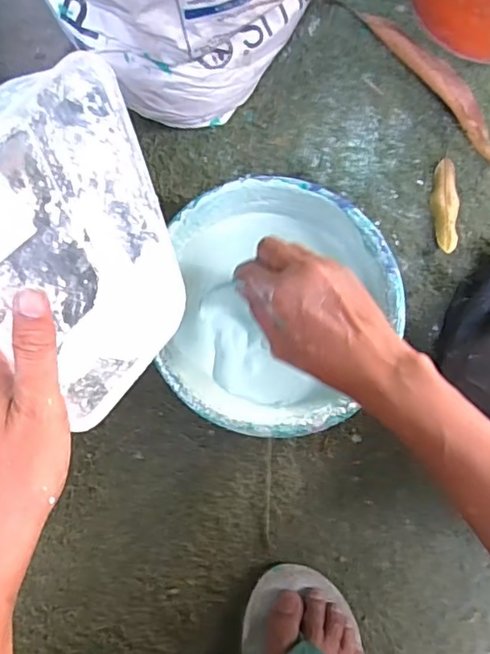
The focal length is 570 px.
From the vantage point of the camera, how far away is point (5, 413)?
0.255 m

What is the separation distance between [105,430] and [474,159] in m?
0.418

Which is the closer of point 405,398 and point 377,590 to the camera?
point 405,398

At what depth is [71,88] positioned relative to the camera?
0.278m

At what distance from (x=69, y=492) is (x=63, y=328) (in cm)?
19.5

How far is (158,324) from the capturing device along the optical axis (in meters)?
0.355

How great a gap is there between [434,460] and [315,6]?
1.433ft

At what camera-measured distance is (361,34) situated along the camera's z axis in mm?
541

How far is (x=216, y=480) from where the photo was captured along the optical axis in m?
0.480

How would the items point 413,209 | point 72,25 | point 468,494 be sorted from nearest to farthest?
1. point 468,494
2. point 72,25
3. point 413,209

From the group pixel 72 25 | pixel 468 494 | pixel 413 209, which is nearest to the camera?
pixel 468 494

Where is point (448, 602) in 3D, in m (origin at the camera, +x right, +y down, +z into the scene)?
(0.181, 0.244, 0.497)

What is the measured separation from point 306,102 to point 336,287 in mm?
247

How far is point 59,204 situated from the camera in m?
0.305

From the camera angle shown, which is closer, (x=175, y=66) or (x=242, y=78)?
(x=175, y=66)

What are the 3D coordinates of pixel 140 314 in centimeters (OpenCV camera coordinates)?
(-6.5, -0.8, 35.2)

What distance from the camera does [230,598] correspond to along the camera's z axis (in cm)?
47.3

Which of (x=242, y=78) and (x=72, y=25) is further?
(x=242, y=78)

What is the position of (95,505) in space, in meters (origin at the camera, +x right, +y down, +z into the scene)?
(-0.123, 0.147, 0.465)

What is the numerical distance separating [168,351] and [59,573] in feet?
0.654

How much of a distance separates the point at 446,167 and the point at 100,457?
402mm

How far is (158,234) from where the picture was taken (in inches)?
13.09

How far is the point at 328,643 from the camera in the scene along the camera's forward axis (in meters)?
0.455
